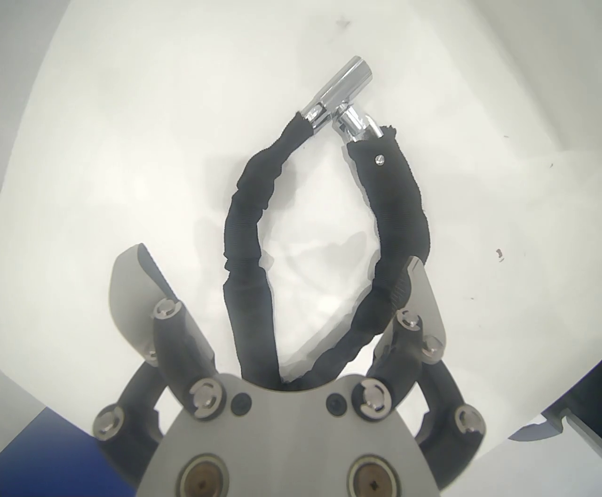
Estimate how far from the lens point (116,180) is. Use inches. 6.8 in
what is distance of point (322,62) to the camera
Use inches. 5.7 in
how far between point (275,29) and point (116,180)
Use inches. 6.3 in
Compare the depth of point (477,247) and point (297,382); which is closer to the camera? point (477,247)
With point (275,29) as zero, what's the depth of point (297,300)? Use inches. 2.2 in
